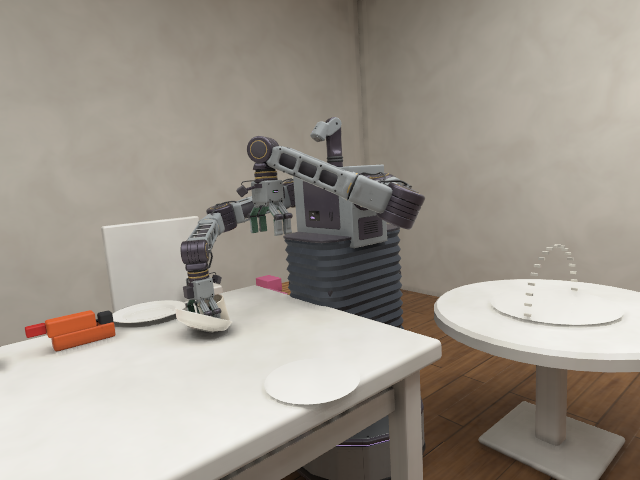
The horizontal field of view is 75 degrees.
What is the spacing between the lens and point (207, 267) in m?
1.29

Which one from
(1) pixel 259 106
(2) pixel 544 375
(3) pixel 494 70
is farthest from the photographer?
(1) pixel 259 106

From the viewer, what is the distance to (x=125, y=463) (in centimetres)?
71.5

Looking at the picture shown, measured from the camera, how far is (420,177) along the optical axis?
13.207ft

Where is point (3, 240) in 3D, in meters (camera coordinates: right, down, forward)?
(-1.968, 0.003, 2.600)

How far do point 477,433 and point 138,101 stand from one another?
3008mm

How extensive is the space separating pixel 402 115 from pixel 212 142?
1858 millimetres

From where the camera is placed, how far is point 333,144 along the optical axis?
161.2 cm

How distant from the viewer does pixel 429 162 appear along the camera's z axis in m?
3.92

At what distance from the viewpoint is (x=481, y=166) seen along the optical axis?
11.592 ft

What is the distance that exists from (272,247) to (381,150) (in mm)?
1549

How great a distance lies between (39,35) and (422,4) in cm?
302.0

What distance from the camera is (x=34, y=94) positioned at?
2647mm

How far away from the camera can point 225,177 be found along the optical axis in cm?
352.3

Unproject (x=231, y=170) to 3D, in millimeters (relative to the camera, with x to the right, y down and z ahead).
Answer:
(-752, -591, 3554)

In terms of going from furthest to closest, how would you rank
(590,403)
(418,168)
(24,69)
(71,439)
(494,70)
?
(418,168) → (494,70) → (24,69) → (590,403) → (71,439)

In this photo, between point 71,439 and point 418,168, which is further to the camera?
point 418,168

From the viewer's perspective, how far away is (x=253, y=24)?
11.769ft

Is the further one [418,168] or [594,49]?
[418,168]

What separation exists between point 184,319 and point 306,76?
3.29 m

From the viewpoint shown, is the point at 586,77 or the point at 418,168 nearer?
the point at 586,77

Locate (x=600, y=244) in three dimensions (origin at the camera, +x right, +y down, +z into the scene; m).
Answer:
(1.970, 0.032, 2.937)

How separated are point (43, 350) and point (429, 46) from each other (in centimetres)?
371.0
